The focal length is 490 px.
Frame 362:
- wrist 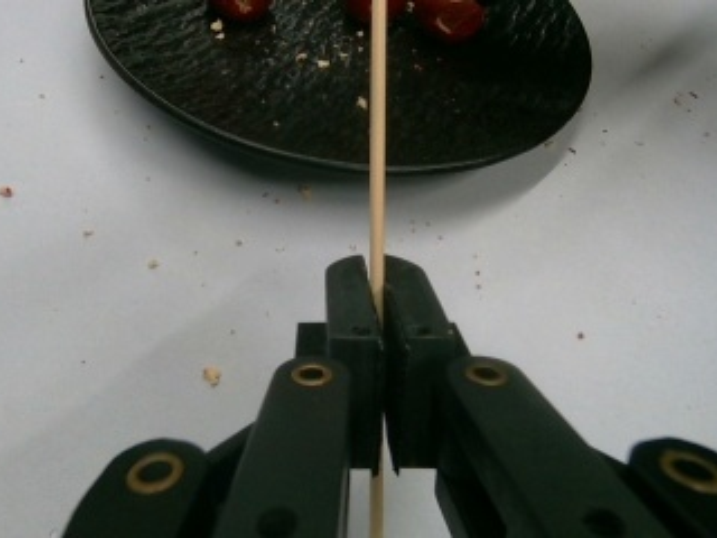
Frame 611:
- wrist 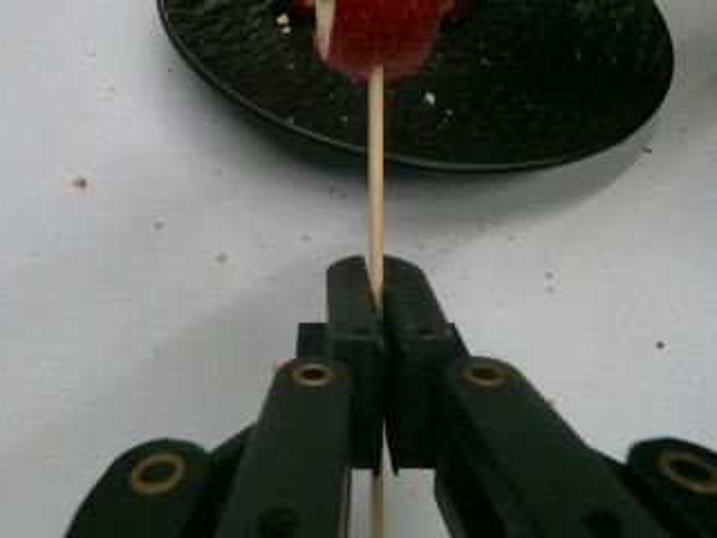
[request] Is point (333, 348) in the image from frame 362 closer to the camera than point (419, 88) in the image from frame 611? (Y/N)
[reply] Y
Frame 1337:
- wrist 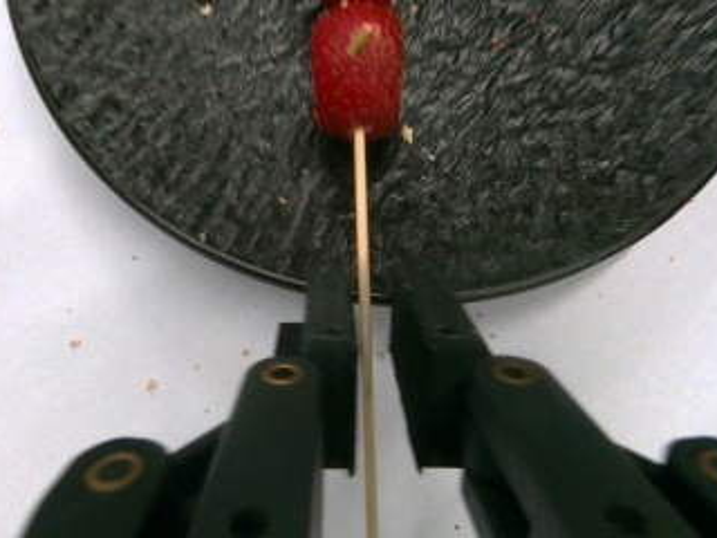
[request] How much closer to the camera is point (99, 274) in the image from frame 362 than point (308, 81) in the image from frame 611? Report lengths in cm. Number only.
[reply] 3.8
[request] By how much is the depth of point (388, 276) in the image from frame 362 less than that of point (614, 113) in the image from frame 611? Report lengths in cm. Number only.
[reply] 8.4
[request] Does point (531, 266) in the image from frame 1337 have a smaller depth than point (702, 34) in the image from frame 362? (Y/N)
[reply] Y
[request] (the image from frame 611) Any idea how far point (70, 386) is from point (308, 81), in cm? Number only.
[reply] 12.7
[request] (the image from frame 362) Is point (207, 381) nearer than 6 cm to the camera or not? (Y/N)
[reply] N
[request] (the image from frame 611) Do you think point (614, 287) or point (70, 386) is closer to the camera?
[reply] point (70, 386)
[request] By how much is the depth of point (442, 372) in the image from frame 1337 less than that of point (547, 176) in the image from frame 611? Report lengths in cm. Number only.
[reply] 11.1
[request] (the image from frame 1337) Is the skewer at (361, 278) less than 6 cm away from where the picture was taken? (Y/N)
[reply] N
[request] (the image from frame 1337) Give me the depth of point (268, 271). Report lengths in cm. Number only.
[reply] 11.1
